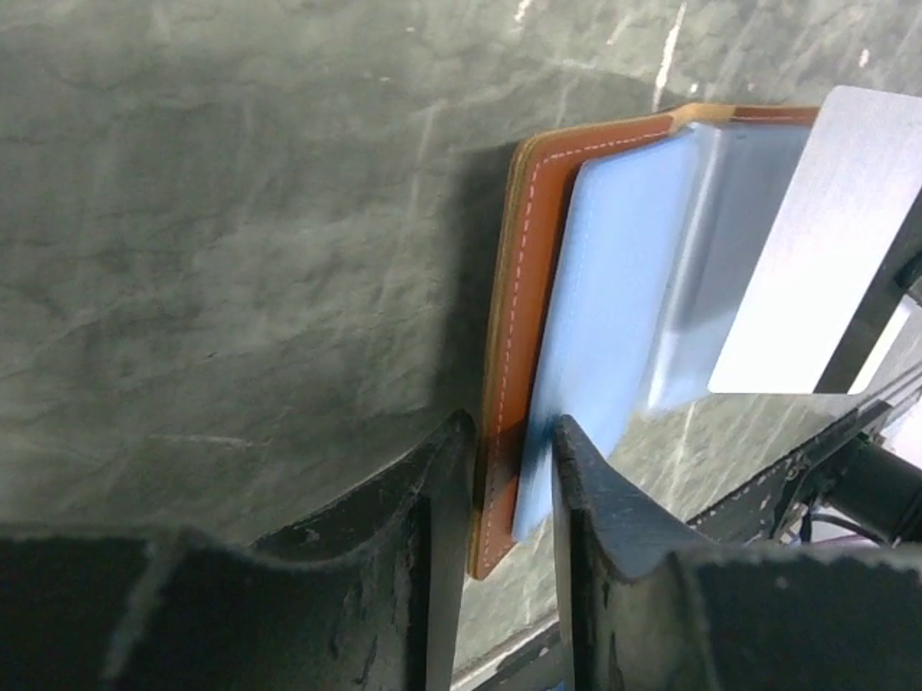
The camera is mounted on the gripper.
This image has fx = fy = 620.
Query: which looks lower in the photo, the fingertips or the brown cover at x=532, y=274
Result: the fingertips
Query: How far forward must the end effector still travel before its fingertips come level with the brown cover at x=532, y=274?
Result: 0.8 centimeters
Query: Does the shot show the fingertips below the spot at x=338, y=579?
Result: no
